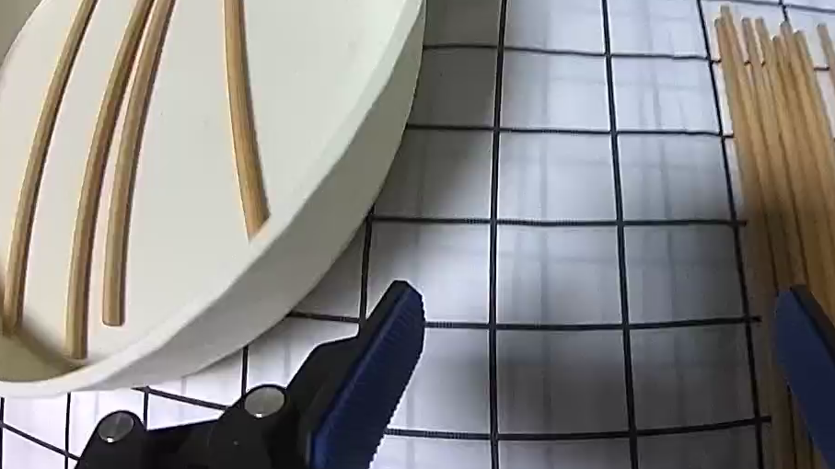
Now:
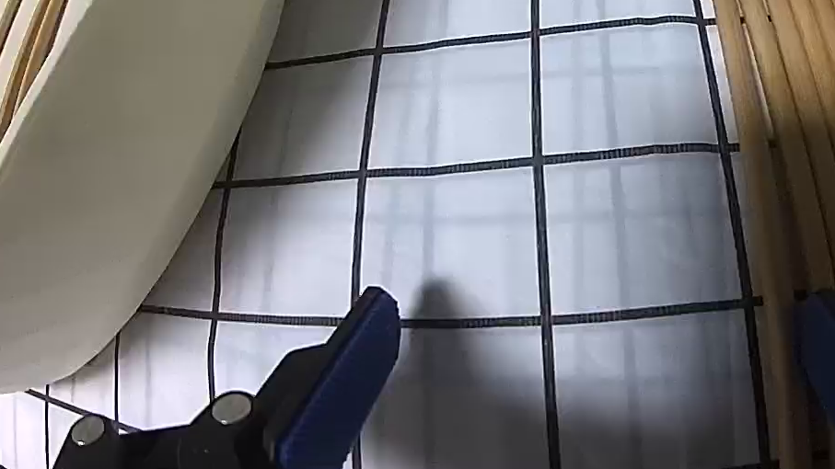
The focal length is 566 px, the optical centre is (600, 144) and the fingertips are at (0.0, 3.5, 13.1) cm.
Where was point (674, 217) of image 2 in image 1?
[705, 266]
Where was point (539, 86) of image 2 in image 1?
[619, 172]
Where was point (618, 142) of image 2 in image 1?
[671, 215]
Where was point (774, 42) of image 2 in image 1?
[767, 154]
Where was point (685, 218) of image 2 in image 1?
[712, 267]
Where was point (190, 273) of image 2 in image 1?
[338, 287]
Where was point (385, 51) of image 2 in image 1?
[502, 129]
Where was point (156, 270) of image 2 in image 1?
[307, 283]
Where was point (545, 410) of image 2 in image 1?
[624, 384]
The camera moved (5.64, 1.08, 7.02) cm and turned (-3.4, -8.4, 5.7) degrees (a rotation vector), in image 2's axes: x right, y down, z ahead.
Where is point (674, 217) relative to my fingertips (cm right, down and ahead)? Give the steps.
Match in image 1: (705, 266)
Lens distortion: small
With the camera's turn undone = (705, 266) rotated by (3.4, 8.4, -5.7) degrees = (803, 220)
Disparity in x = 803 - 674 = 129 px
Pixels from centre = 803 - 600 = 203 px
Depth = (focal length * move right - pixels from centre * move ahead) / disparity = (566 * 5.64 - 203 * 7.02) / 129 = (3192.24 - 1425.06) / 129 = 1767.18 / 129 = 13.7 cm
Right of the camera = (x - centre x) * depth / focal length = (674 - 600) * 13.7 / 566 = 1.8 cm
Down from the camera = (y - centre y) * depth / focal length = (217 - 144) * 13.7 / 566 = 1.8 cm
Offset = (right, down, depth) - fingertips = (1.8, 1.8, 13.7) - (0.0, 3.5, 13.1) = (1.8, -1.7, 0.6) cm
Between the fingers? maybe
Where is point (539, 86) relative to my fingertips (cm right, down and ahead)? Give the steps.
Match in image 1: (619, 172)
Lens distortion: small
With the camera's turn undone = (619, 172) rotated by (3.4, 8.4, -5.7) degrees = (704, 132)
Disparity in x = 704 - 539 = 165 px
Pixels from centre = 704 - 600 = 104 px
Depth = (focal length * move right - pixels from centre * move ahead) / disparity = (566 * 5.64 - 104 * 7.02) / 165 = (3192.24 - 730.08) / 165 = 2462.16 / 165 = 14.9 cm
Right of the camera = (x - centre x) * depth / focal length = (539 - 600) * 14.9 / 566 = -1.6 cm
Down from the camera = (y - centre y) * depth / focal length = (86 - 144) * 14.9 / 566 = -1.5 cm
Offset = (right, down, depth) - fingertips = (-1.6, -1.5, 14.9) - (0.0, 3.5, 13.1) = (-1.6, -5.0, 1.8) cm
Between the fingers? no
